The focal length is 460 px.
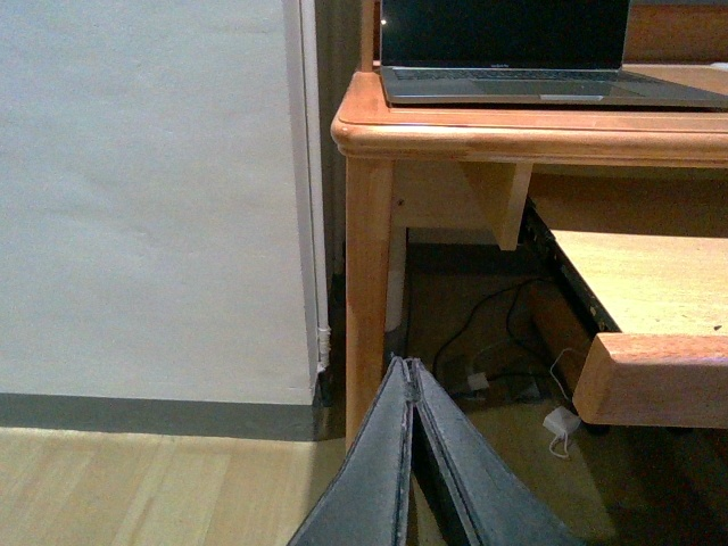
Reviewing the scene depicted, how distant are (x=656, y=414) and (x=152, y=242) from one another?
0.70 meters

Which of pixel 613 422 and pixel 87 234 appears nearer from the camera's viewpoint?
pixel 613 422

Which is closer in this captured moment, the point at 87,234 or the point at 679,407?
the point at 679,407

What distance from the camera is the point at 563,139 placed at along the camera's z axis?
312 millimetres

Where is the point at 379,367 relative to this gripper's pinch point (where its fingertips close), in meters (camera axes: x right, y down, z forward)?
(0.007, 0.069, 0.363)

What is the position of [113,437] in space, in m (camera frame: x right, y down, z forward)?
(-0.529, 0.333, 0.951)

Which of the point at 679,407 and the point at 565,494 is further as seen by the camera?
the point at 565,494

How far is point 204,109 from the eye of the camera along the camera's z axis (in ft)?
2.02

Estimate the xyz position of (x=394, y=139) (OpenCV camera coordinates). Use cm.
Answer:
(2.2, -9.9, 32.0)

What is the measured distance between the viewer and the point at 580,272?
0.29 metres

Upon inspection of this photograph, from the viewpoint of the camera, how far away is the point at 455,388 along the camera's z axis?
1.08 meters

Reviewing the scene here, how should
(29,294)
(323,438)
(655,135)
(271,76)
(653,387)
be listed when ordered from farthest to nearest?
1. (323,438)
2. (29,294)
3. (271,76)
4. (655,135)
5. (653,387)

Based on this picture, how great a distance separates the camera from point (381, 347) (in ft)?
1.48

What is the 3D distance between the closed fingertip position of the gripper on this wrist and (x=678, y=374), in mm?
160

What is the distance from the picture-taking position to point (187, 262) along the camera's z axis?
0.74 metres

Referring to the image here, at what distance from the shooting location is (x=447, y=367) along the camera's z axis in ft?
3.74

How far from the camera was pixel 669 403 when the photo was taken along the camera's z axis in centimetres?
20.3

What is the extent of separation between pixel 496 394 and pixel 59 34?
1.03 metres

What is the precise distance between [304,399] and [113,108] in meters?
0.60

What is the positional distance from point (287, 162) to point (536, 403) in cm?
77.9

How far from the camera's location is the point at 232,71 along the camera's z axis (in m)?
0.59

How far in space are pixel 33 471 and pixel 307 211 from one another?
764 mm

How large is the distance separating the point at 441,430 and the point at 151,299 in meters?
0.80

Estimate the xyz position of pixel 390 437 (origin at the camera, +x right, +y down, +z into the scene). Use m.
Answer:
(0.004, 0.026, 0.074)

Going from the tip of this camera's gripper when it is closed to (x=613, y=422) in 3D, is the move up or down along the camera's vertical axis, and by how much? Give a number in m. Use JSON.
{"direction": "down", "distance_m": 0.045}

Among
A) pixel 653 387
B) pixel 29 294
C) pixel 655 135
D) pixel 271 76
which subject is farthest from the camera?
pixel 29 294

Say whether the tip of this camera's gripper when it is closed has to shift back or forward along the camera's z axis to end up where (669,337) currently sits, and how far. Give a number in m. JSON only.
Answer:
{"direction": "forward", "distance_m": 0.102}
